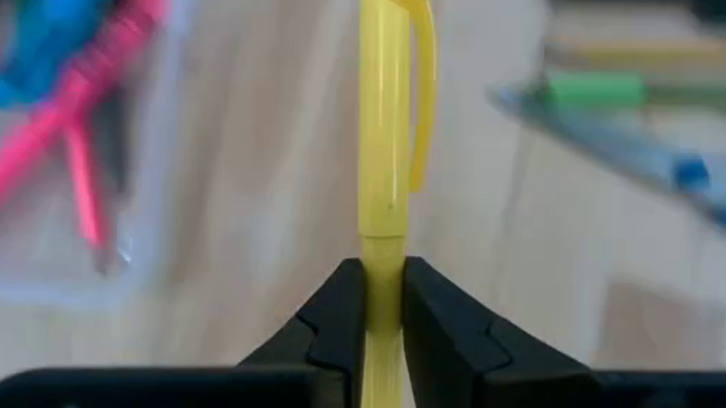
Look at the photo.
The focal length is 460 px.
### Is the spot at (283, 186) or is the yellow pen at (383, 128) the farther one from the camera?
a) the spot at (283, 186)
b) the yellow pen at (383, 128)
a) the spot at (283, 186)

### In the actual world, the yellow pen at (383, 128) is how far from the spot at (107, 16)?
a) 0.272 meters
b) 0.037 meters
c) 0.141 meters
d) 0.073 meters
c) 0.141 meters

### which is nearer, the spot at (107, 16) or the spot at (404, 170)
a) the spot at (107, 16)
b) the spot at (404, 170)
b) the spot at (404, 170)

